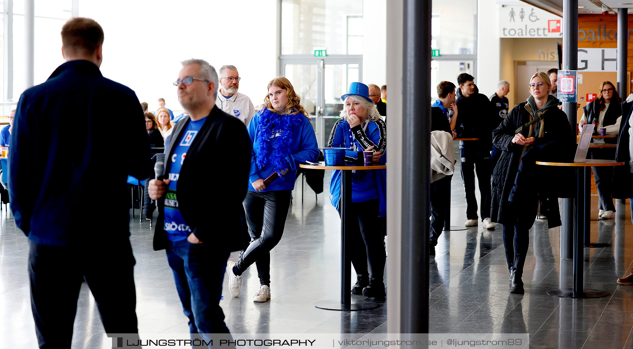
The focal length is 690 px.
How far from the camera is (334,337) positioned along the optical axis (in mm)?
3988

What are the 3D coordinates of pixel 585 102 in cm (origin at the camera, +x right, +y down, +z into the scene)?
(445, -119, 1135)

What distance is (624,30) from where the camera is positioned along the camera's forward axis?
10.1 m

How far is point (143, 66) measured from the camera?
1410cm

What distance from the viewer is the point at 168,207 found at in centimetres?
278

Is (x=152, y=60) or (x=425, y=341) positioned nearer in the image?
(x=425, y=341)

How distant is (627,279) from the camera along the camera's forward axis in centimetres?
525

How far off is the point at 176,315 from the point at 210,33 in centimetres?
1221

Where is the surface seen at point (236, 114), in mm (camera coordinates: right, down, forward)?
(-627, -469, 5351)

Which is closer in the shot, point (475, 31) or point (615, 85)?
point (615, 85)

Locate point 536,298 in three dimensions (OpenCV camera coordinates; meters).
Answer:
(1.56, 0.88, 4.86)

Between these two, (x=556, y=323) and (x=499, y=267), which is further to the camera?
(x=499, y=267)

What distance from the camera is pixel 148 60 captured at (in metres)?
14.2

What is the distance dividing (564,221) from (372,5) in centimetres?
1109

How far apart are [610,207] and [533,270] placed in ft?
11.2

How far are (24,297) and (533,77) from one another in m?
3.99

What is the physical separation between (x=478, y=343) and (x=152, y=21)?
12.0m

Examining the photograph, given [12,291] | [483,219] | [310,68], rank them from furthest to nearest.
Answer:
1. [310,68]
2. [483,219]
3. [12,291]

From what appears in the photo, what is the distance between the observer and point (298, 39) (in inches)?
681

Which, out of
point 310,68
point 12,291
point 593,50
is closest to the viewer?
point 12,291

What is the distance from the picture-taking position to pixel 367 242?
4758 mm

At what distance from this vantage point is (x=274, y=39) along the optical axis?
1709cm

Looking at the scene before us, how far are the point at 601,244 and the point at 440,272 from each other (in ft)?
7.10
